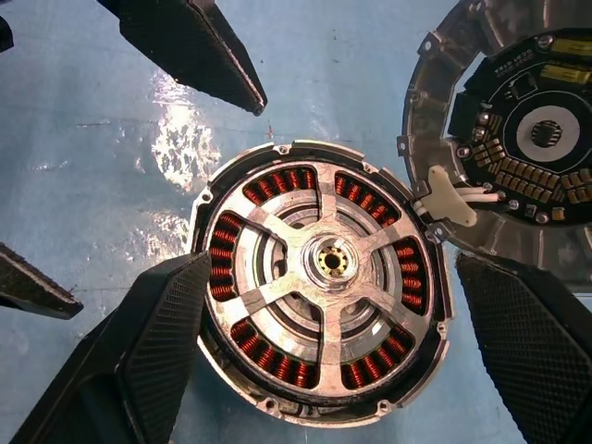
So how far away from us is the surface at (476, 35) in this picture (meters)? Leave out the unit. 0.109
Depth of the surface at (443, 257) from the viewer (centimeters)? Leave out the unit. 12.8
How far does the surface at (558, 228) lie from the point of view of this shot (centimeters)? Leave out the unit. 10.7
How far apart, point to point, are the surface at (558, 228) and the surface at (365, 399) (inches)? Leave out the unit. 3.0
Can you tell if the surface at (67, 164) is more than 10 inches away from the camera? nope
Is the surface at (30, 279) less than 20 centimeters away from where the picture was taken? yep
